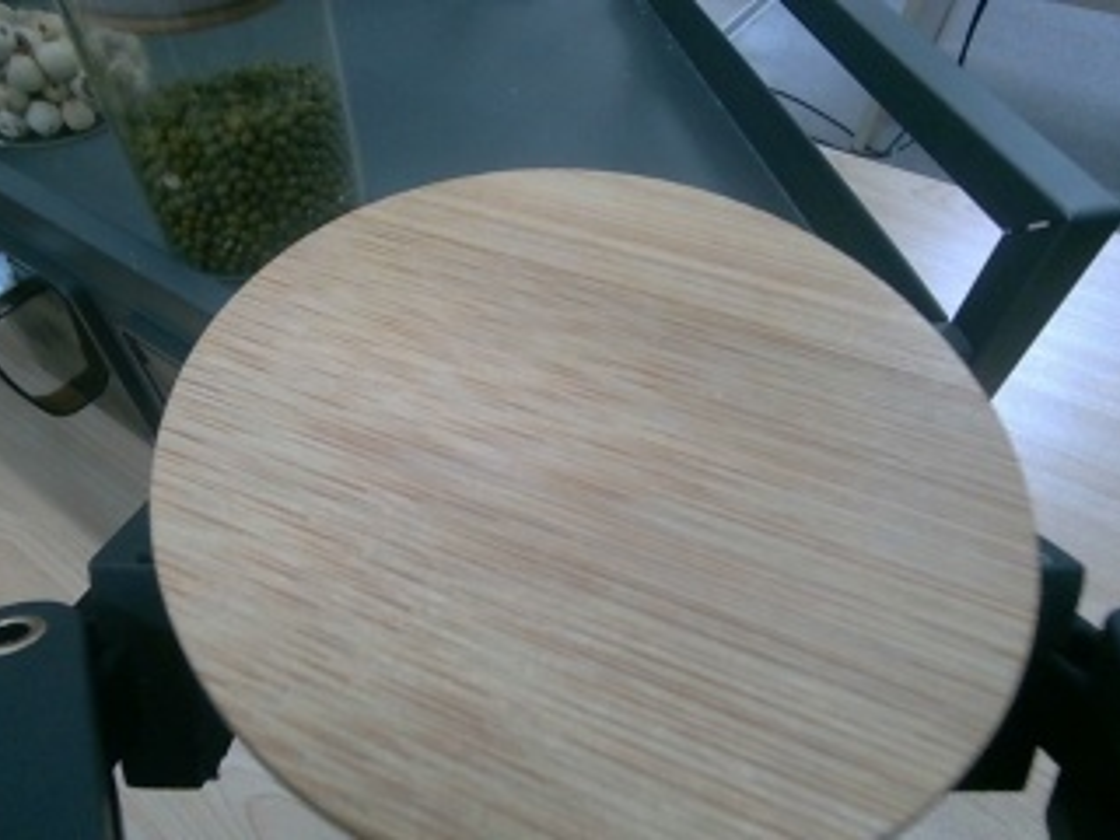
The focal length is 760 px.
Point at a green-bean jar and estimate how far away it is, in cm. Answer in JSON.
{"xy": [215, 71], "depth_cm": 17.8}
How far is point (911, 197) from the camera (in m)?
0.447
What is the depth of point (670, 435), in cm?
7.0
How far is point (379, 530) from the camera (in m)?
0.066
